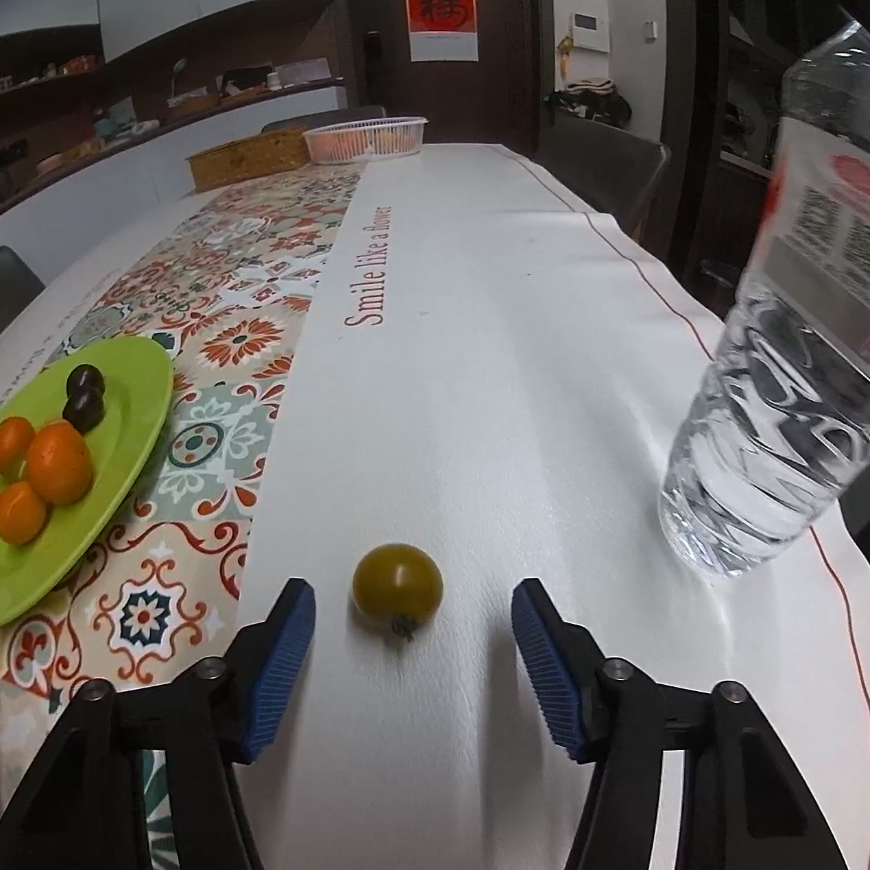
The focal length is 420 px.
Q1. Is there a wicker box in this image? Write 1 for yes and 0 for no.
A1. 1

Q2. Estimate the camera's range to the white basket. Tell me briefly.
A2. Its depth is about 61.6 cm.

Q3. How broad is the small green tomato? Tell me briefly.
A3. Approximately 2.7 cm.

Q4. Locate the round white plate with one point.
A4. The camera can't see the round white plate from here.

